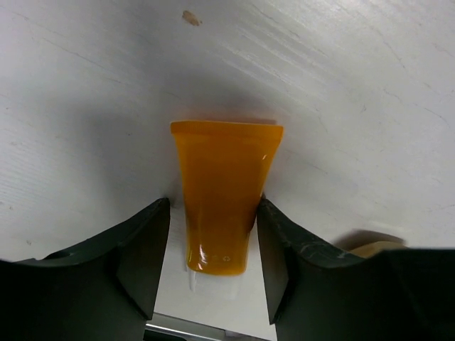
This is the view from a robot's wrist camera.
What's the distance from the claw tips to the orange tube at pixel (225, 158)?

4 centimeters

